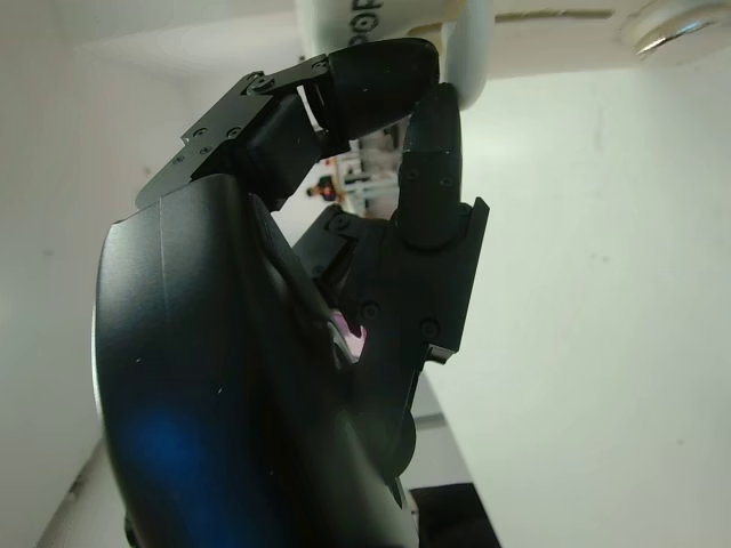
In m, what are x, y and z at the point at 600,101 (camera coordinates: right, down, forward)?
(0.147, -0.099, 0.204)

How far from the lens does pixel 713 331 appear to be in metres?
0.162

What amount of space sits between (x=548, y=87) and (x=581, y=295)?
15.4cm

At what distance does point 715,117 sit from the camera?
0.145 metres

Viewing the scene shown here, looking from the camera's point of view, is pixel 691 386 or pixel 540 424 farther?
pixel 540 424

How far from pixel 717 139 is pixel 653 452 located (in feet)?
0.608

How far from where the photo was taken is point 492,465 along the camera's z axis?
50.8 cm

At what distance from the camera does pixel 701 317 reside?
0.167 metres

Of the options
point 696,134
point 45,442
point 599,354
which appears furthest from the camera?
point 45,442

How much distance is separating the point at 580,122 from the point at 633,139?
0.042 metres

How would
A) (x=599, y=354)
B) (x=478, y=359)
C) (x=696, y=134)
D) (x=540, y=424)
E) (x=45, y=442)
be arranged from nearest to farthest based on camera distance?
(x=696, y=134) < (x=599, y=354) < (x=540, y=424) < (x=478, y=359) < (x=45, y=442)

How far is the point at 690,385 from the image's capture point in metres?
0.177

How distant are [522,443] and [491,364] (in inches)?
3.68

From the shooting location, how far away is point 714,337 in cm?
16.2

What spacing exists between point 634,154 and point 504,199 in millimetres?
149

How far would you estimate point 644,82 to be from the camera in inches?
6.84

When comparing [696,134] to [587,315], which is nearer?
[696,134]

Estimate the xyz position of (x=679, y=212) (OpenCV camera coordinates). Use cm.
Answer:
(16.3, -2.6, 16.9)

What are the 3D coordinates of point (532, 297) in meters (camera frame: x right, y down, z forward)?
(0.164, 0.030, 0.316)

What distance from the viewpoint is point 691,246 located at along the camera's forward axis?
0.165 meters

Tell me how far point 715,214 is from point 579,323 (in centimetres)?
12.6

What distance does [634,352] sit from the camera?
0.212 meters

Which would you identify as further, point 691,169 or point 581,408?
point 581,408
